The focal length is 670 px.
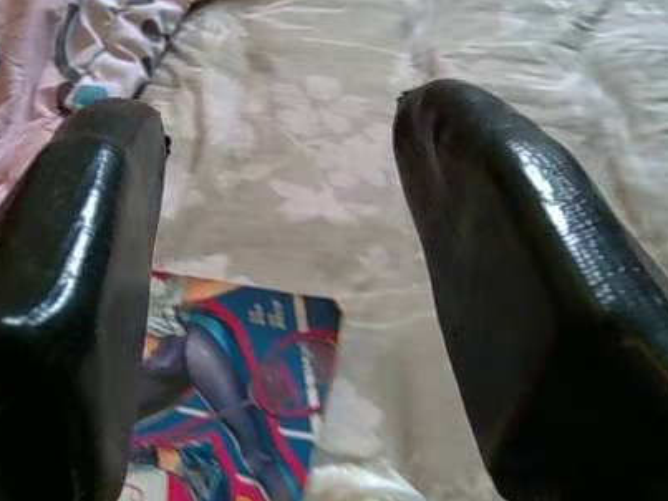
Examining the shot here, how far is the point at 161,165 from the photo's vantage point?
0.299 ft

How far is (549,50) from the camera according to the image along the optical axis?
53.6cm

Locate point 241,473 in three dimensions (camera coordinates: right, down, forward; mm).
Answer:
(-42, 99, 302)

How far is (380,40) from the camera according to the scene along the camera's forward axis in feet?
1.77

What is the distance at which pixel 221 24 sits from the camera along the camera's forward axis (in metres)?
0.55

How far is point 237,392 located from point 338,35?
329 mm

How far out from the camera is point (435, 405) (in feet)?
1.12

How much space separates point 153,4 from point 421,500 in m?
0.41

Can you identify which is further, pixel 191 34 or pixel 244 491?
pixel 191 34

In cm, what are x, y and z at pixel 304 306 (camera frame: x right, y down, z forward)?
(-1.6, 2.9, 35.1)

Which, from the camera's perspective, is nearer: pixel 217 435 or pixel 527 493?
pixel 527 493

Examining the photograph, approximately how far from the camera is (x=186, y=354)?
337 mm

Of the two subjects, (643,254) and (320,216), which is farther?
(320,216)

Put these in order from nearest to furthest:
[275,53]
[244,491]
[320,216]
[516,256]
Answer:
1. [516,256]
2. [244,491]
3. [320,216]
4. [275,53]

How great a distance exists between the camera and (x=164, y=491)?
0.29 metres

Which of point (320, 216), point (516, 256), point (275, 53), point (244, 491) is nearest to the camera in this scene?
point (516, 256)

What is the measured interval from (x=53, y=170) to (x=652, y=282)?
6.0cm

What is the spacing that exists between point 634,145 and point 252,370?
0.31m

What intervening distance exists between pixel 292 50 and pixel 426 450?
33.2cm

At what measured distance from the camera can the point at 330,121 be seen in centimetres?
47.2

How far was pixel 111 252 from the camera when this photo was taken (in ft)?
0.21

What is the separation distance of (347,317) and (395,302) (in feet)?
0.10

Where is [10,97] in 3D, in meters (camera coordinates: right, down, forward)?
(-0.224, -0.106, 0.440)
